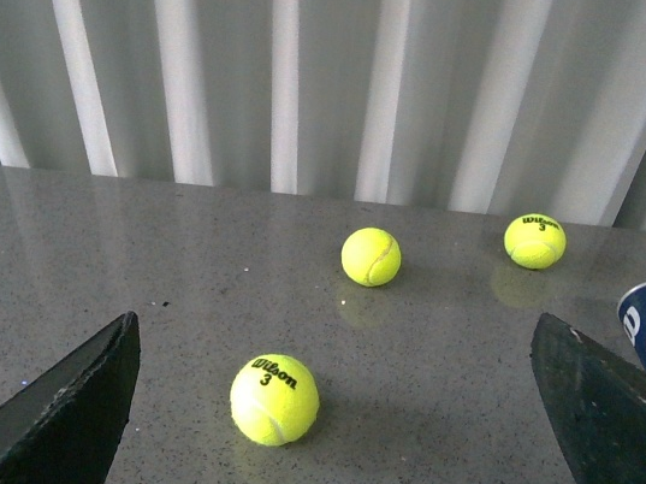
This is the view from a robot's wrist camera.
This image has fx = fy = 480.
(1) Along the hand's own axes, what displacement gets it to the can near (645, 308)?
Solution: Right by 29.3 cm; down by 18.7 cm; forward by 23.8 cm
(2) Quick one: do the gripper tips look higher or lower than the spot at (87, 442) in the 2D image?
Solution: Higher
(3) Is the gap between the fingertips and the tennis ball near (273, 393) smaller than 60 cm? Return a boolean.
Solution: True
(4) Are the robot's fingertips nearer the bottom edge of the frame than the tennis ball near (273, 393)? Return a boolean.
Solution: False
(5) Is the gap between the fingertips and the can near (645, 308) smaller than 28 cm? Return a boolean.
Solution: False
